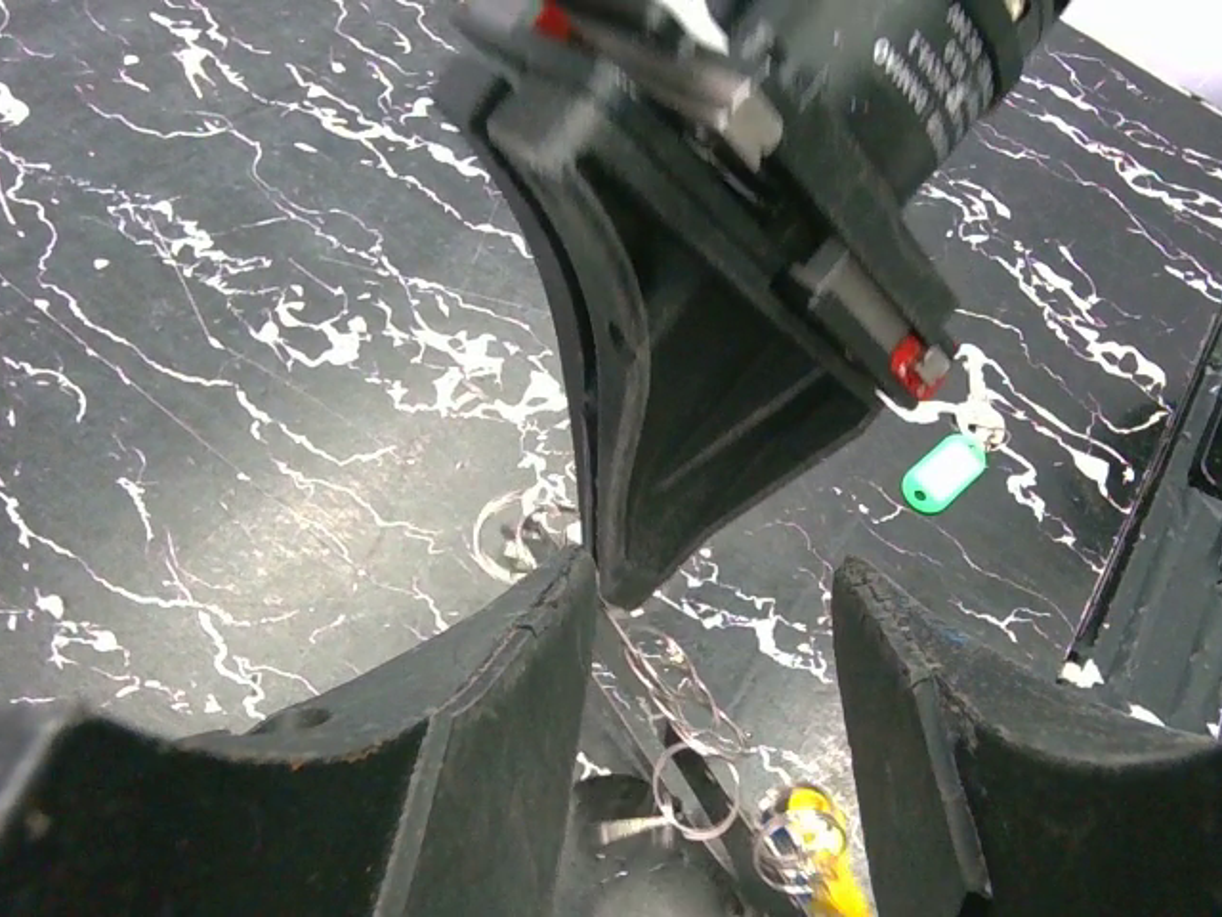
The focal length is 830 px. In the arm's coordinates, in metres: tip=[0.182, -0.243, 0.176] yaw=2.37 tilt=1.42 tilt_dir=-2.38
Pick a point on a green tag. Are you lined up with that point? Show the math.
Green tag: pixel (949, 469)
Going straight down, the gripper lands at: (611, 750)
Offset right in the picture ≈ 0.142 m
Offset up in the picture ≈ 0.126 m
Picture right, in the arm's axes = (cos(yaw), sin(yaw)) = (cos(2.37), sin(2.37)) = (-0.717, 0.697)
Picture up, in the arm's axes = (-sin(yaw), cos(yaw)) = (-0.697, -0.717)
Move = offset right × picture right + offset up × picture up = 0.142 × (-0.717, 0.697) + 0.126 × (-0.697, -0.717) = (-0.190, 0.009) m
New position = tip + move = (0.182, -0.243) + (-0.190, 0.009) = (-0.008, -0.234) m
Length of the move = √((-0.190)² + 0.009²) = 0.190 m
Lined up (within 0.02 m)? 0.190 ≥ 0.02, so no
